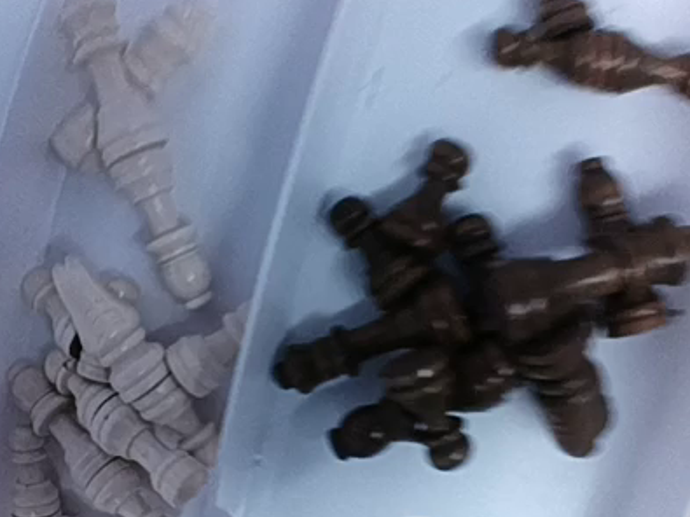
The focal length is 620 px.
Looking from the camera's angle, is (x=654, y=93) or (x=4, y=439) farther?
(x=4, y=439)

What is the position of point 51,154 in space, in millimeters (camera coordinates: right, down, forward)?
(-83, -30, 161)

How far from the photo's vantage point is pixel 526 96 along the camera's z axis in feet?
0.484

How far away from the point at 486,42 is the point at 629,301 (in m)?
0.074

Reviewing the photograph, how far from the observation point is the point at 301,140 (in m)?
0.128

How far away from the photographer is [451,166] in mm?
144

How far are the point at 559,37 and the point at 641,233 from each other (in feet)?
0.169

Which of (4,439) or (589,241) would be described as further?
(4,439)

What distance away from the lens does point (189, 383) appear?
0.147m

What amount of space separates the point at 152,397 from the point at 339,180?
71 mm

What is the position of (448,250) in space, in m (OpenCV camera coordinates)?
(0.024, -0.002, 0.145)

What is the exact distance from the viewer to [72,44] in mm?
145

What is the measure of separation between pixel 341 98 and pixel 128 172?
5.6cm

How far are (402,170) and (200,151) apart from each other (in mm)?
55

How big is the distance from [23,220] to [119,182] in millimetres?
36

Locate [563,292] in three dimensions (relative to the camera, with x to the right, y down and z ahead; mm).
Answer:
(44, 7, 120)

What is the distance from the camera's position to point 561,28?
0.135m

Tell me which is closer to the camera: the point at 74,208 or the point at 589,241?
the point at 589,241

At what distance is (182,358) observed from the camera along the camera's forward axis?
146 mm

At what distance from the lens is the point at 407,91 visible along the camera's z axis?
15.3cm

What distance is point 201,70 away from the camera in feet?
0.536
